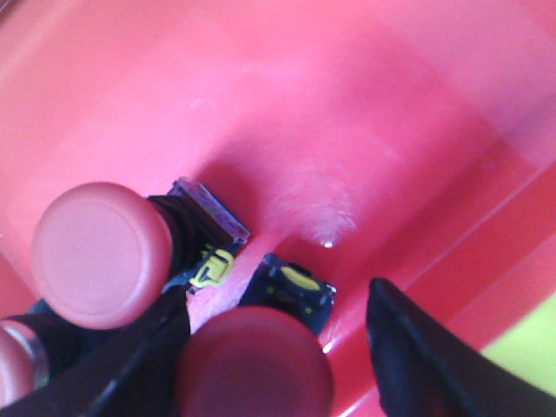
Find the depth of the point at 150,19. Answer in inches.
7.4 in.
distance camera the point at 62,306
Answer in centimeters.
11.1 cm.
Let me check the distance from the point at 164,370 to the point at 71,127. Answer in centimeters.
14.2 cm.
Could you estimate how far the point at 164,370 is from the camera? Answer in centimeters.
9.0 cm.
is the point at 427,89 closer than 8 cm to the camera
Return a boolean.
False
